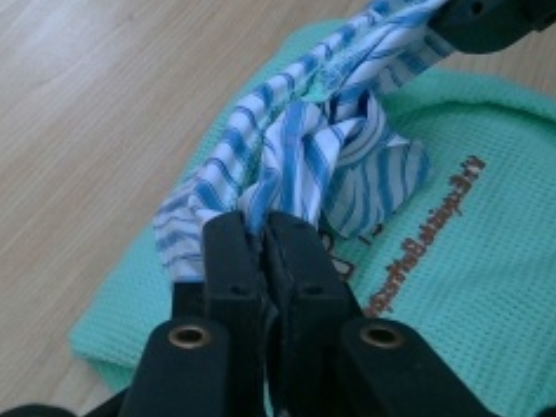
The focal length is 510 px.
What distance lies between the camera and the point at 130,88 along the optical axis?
0.228 metres

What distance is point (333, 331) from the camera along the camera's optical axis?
7.6 cm

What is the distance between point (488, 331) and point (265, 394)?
11.5 centimetres

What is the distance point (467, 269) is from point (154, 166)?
122mm

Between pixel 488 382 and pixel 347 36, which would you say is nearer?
pixel 347 36

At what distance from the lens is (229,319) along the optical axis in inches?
2.98

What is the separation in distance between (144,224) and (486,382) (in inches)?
4.97

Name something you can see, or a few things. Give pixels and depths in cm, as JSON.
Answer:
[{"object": "striped cloth", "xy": [314, 156], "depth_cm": 10.3}, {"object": "green cloth", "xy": [514, 262], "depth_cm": 18.4}]

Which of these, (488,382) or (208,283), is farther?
(488,382)

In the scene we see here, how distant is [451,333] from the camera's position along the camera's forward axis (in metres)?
0.171

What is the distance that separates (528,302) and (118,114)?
0.564ft

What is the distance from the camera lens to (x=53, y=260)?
0.184m

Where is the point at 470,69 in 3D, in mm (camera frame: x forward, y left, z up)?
(231, -79, 58)

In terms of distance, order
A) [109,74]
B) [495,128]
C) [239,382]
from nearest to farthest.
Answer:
1. [239,382]
2. [495,128]
3. [109,74]

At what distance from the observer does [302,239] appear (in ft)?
0.294

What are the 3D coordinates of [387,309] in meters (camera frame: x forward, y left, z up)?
(0.174, -0.035, -0.033)

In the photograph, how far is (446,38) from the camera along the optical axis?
0.135 m

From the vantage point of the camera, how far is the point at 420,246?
0.614 ft
